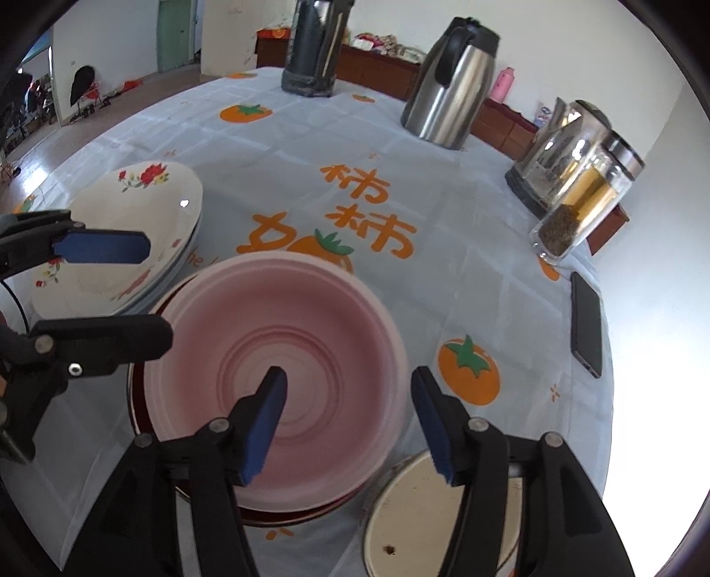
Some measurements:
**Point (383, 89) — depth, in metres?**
1.620

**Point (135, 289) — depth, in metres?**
0.127

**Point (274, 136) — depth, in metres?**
0.311

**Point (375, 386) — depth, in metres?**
0.121

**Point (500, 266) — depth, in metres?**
0.269

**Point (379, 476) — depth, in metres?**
0.143

